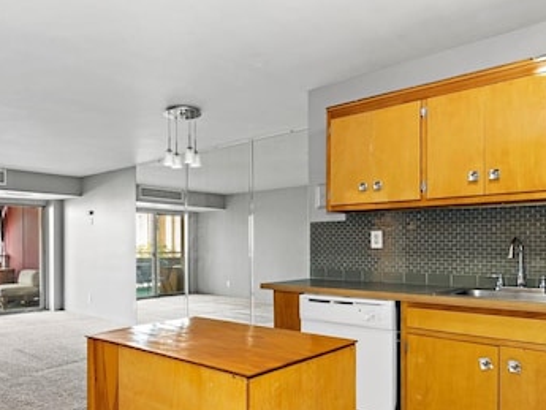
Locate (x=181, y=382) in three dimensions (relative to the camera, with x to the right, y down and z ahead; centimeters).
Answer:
(-32, 62, 161)

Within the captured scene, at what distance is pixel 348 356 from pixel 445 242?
5.61ft

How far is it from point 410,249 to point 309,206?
78cm

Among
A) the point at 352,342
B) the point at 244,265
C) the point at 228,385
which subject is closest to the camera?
the point at 228,385

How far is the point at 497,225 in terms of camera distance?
124 inches

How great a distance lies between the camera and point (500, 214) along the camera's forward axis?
3135 mm

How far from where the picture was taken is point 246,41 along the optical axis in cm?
291

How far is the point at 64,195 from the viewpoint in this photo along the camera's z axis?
7640mm

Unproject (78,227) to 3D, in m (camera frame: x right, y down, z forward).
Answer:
(-3.34, 0.38, 7.91)

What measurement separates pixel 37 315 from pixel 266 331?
21.9 ft

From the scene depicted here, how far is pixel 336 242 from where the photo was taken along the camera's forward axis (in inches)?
153

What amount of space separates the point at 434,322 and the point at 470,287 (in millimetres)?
650

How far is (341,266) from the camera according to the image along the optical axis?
3826mm

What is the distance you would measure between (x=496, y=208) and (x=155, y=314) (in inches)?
195

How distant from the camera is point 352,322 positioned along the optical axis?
2912 millimetres

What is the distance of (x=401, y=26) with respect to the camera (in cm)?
277

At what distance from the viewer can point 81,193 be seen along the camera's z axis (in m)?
7.83

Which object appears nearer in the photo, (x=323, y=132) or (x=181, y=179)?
(x=323, y=132)

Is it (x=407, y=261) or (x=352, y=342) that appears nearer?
(x=352, y=342)

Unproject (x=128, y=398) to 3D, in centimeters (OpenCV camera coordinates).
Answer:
(-57, 77, 180)

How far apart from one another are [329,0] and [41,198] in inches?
276

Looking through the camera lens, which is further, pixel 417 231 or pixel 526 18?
pixel 417 231

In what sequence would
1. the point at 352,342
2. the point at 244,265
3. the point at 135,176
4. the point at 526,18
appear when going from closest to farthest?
the point at 352,342
the point at 526,18
the point at 244,265
the point at 135,176
